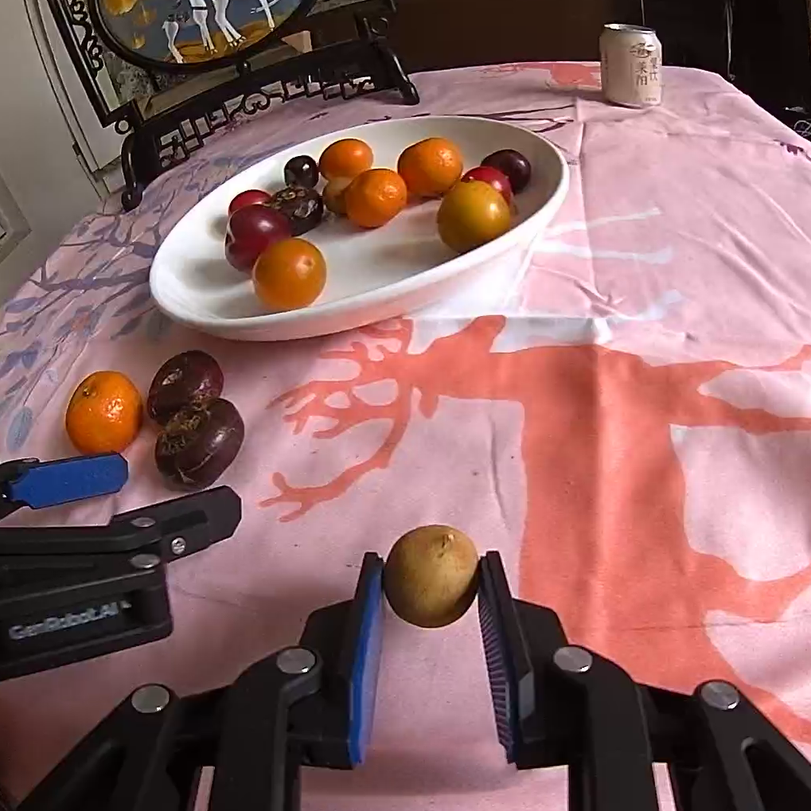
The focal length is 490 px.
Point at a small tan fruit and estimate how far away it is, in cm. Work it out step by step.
Location: (430, 572)
Endpoints: (430, 525), (430, 627)
Span in pixels = 627 - 525 = 102 px
True span ≈ 2.4 cm
Distance from the camera = focal length × true span / span in pixels = 490 × 2.4 / 102 = 11.5 cm
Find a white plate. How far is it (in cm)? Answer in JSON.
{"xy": [355, 299], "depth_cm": 18.0}
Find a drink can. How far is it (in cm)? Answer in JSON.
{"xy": [629, 48], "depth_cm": 32.8}
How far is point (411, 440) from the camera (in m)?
0.181
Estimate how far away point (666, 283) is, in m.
0.206
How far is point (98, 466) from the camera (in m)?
0.180
